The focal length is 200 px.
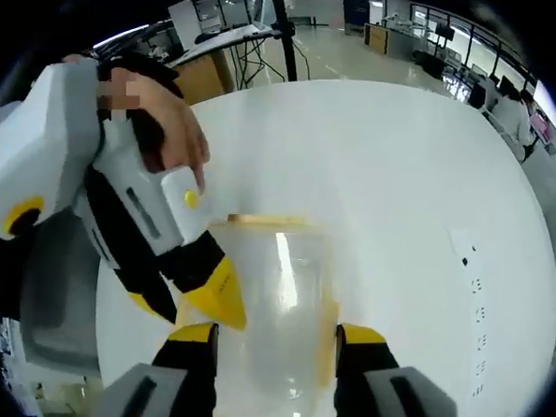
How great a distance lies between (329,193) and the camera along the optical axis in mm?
247

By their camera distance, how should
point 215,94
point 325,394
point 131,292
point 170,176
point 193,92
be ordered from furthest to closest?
point 215,94, point 193,92, point 325,394, point 131,292, point 170,176

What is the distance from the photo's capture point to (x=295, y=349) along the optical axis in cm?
15.9

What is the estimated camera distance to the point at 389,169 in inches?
10.13

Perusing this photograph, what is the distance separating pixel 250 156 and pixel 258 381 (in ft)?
0.99

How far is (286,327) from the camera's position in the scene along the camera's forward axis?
0.17 meters

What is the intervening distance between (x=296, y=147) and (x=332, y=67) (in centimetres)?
282.2

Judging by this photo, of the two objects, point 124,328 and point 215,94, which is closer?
point 124,328

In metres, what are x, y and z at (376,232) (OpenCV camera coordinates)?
(0.117, 0.026, 0.212)

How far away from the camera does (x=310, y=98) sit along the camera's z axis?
380 mm

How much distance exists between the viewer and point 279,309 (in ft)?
0.60

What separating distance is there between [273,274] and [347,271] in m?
0.08

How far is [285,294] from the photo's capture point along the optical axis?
0.19 metres

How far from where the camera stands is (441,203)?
0.719ft

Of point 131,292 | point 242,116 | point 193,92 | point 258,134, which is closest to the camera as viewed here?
point 131,292

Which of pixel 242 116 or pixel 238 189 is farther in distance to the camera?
pixel 242 116

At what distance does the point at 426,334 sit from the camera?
0.14 metres

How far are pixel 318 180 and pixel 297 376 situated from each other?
237 mm

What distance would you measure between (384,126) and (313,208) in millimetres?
235

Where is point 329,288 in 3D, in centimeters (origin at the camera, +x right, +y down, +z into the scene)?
(5.4, 8.2, 18.7)

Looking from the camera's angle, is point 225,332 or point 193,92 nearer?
point 225,332

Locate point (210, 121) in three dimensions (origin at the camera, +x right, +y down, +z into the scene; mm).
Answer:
(-145, -195, 382)

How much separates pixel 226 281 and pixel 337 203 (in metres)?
0.18
